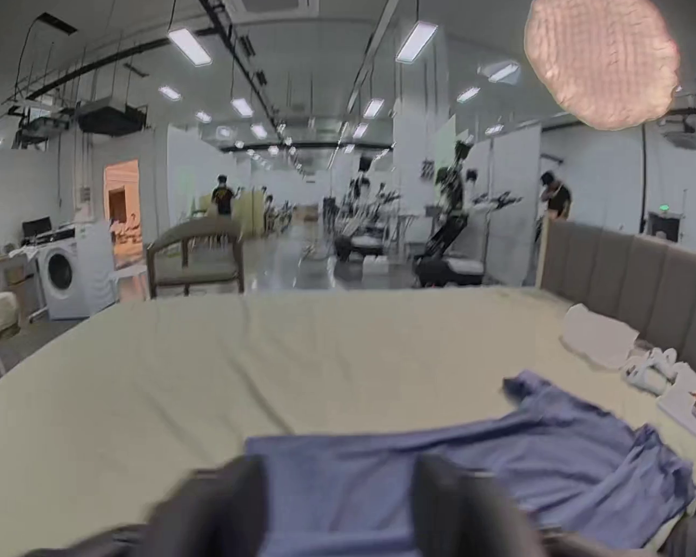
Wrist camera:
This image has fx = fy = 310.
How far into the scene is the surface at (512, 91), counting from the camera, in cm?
713 centimetres
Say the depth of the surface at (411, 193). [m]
6.24 metres
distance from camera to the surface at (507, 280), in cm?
326 centimetres
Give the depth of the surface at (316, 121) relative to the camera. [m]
8.09 metres
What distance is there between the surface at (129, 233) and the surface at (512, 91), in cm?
1105 centimetres
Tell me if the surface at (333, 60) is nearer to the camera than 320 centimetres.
nope
